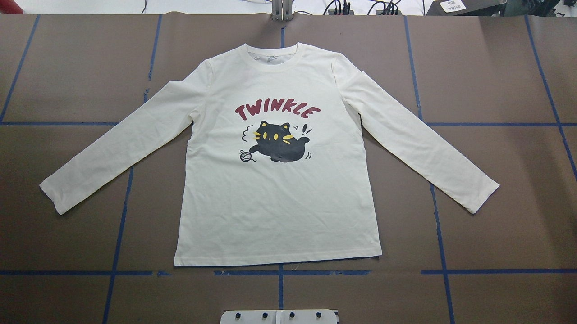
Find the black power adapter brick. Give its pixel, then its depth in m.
(483, 7), 1.123 m
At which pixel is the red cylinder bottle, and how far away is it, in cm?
(6, 6), 111.0 cm
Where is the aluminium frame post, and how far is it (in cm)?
(282, 10), 99.3 cm
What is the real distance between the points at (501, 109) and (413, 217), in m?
0.442
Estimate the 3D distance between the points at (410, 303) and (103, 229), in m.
0.767
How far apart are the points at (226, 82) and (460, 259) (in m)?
0.787
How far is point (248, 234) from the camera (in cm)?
78.9
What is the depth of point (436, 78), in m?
0.964
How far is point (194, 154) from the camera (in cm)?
86.2
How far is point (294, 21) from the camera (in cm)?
102.8
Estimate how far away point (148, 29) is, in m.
1.020
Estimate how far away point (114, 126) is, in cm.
89.3
